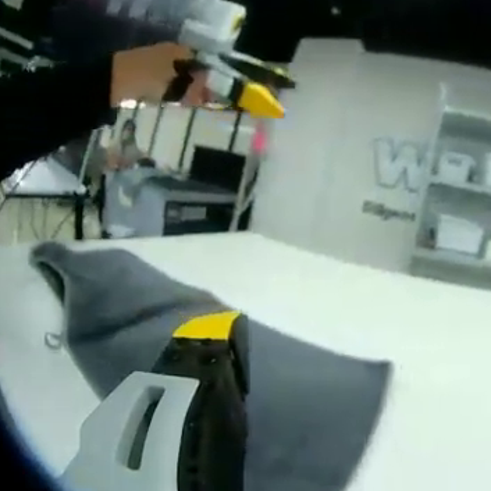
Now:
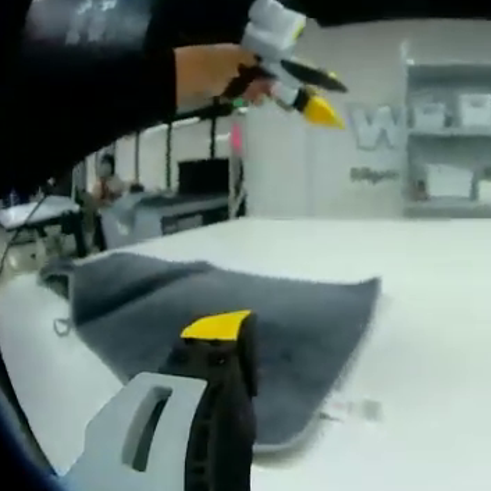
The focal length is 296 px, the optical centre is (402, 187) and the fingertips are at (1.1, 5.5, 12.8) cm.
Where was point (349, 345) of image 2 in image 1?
[361, 438]
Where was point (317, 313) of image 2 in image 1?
[327, 392]
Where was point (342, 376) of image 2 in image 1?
[355, 471]
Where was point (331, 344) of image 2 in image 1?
[342, 431]
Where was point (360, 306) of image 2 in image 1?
[371, 391]
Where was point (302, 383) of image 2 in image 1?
[316, 473]
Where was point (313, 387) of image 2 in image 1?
[327, 478]
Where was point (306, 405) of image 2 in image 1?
out of view
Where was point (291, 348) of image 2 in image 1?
[303, 431]
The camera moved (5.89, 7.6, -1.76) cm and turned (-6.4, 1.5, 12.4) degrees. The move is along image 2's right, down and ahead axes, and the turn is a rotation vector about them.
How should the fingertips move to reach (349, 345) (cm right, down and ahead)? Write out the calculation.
Same point in image 1: (361, 438)
Lens distortion: too large to triangulate
Depth by eye: about 26.6 cm
Right of the camera: about -5.4 cm
Down from the camera: about 16.0 cm
From the fingertips = (right, down, depth) - fingertips = (-5.4, 16.0, 26.6) - (1.1, 5.5, 12.8) = (-6.5, 10.5, 13.8) cm
Between the fingers? no
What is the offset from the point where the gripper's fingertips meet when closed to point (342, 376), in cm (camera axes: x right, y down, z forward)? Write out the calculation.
Same point in image 1: (355, 471)
Lens distortion: too large to triangulate
Depth by eye: about 22.5 cm
Right of the camera: about -5.4 cm
Down from the camera: about 17.1 cm
From the fingertips = (right, down, depth) - fingertips = (-5.4, 17.1, 22.5) - (1.1, 5.5, 12.8) = (-6.5, 11.6, 9.7) cm
Between the fingers? no
